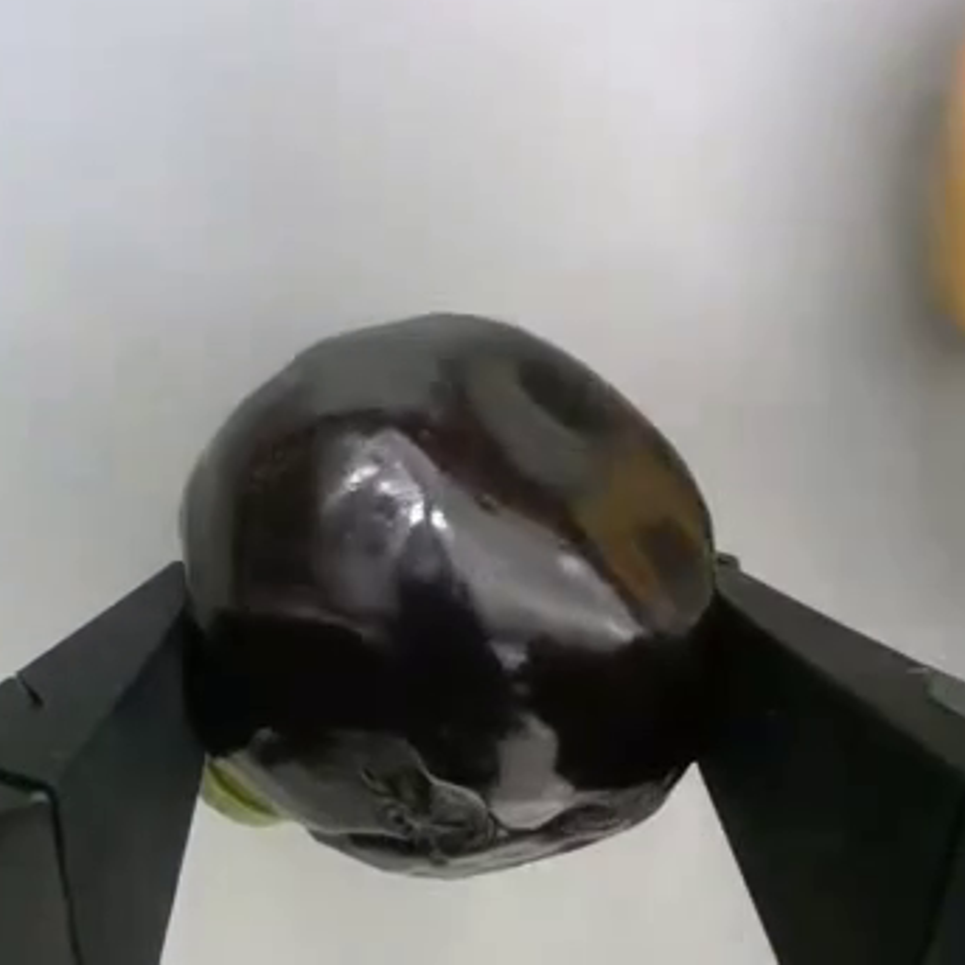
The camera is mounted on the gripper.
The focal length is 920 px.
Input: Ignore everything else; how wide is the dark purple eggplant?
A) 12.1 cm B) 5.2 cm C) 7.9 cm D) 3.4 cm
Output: B
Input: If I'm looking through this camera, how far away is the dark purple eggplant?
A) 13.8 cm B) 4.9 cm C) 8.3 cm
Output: C
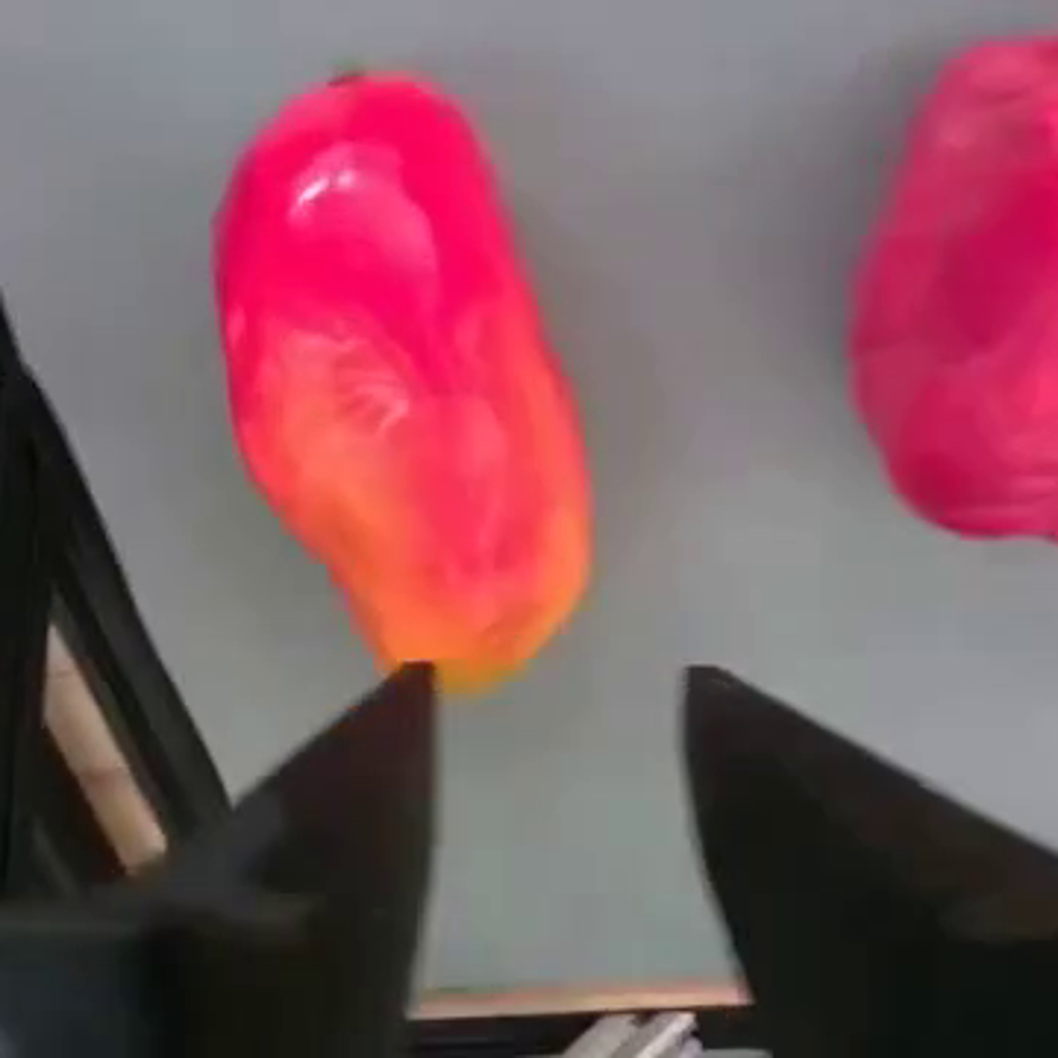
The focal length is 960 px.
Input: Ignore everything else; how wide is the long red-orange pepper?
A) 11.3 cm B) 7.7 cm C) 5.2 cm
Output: C
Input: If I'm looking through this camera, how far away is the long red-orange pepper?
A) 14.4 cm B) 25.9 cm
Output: A
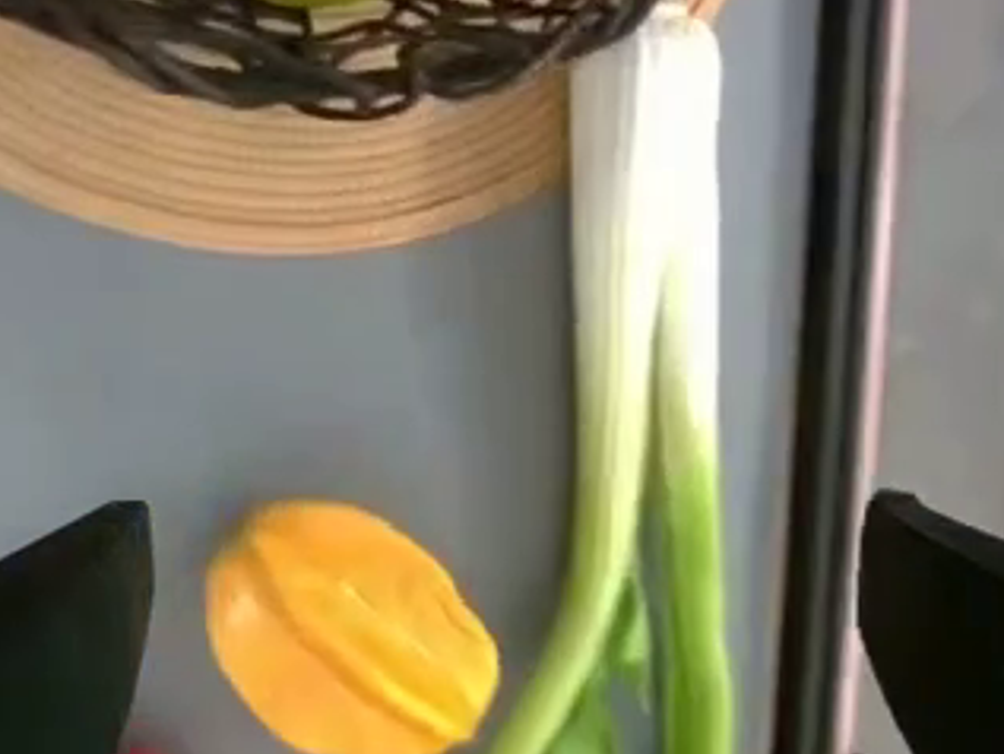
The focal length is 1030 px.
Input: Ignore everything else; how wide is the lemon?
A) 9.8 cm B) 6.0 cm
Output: A
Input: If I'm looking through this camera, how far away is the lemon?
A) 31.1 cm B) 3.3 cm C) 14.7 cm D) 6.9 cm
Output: A
